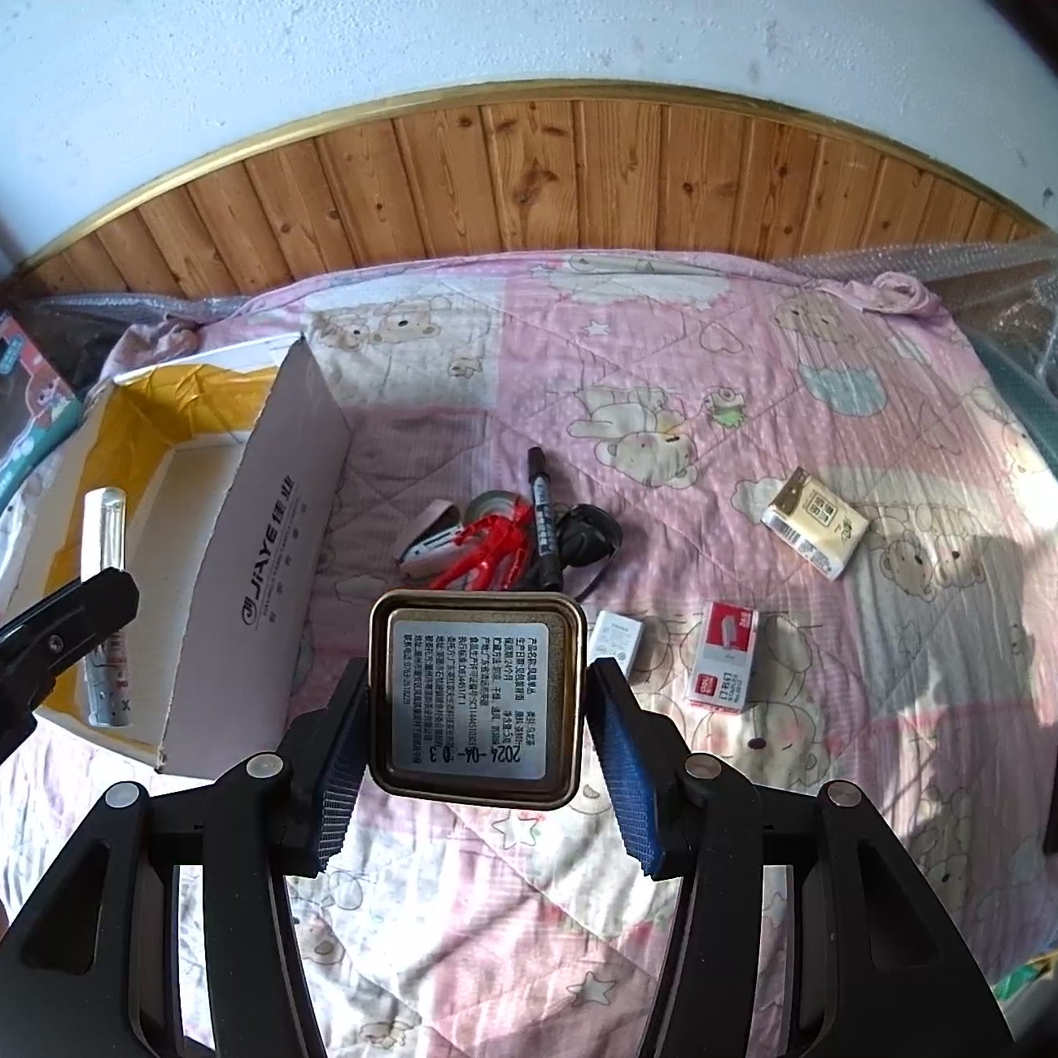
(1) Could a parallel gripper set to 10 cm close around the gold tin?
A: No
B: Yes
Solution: B: Yes
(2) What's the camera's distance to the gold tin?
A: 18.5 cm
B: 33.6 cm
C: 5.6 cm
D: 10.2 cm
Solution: D: 10.2 cm
